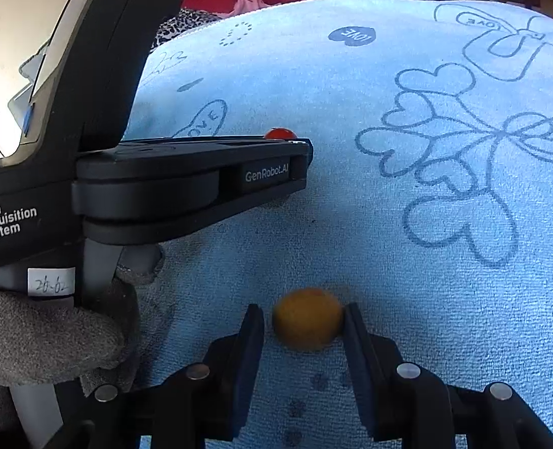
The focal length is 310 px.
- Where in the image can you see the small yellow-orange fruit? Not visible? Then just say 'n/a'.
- x=308, y=319
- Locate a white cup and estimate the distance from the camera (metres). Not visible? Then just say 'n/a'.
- n/a
